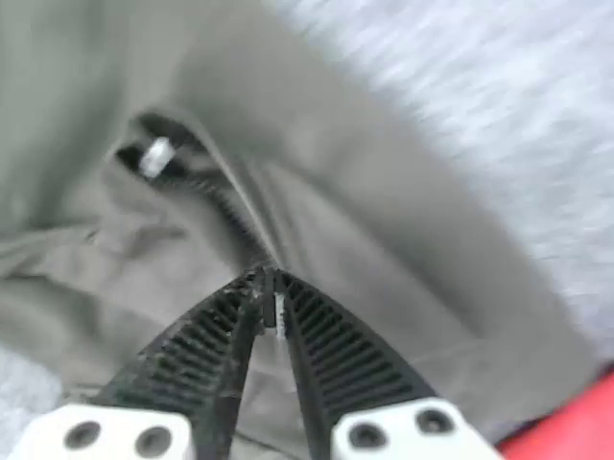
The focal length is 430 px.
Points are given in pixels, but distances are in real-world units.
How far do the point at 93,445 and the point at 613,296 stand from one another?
18.0 centimetres

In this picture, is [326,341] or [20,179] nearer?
[326,341]

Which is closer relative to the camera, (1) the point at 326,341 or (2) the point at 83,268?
(1) the point at 326,341

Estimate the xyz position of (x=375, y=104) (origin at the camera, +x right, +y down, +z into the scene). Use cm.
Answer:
(2.3, -3.7, 13.3)

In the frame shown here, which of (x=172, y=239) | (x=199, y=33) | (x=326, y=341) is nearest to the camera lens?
(x=326, y=341)

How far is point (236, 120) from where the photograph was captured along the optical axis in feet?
0.45

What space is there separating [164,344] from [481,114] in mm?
112

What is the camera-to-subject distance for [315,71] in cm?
12.9

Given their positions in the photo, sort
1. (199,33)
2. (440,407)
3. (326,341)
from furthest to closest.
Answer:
(199,33) → (326,341) → (440,407)

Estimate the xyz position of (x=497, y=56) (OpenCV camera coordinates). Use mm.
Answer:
(58, -50, 129)

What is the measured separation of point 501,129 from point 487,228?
3.3cm

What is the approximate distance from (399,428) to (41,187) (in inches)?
5.19

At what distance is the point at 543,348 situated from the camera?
16.9 cm

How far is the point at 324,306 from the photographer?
0.370 feet

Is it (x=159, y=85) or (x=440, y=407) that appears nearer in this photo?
(x=440, y=407)

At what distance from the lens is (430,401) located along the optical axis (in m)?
0.08

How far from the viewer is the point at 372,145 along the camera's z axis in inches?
5.40

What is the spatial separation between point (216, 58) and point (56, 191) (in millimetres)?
70

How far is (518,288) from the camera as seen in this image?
16.0cm

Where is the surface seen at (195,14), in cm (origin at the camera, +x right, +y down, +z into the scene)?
(-3.0, -6.0, 12.4)

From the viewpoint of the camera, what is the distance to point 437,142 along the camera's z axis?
0.14 m

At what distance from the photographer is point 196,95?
5.25 inches

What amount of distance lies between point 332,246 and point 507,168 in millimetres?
63
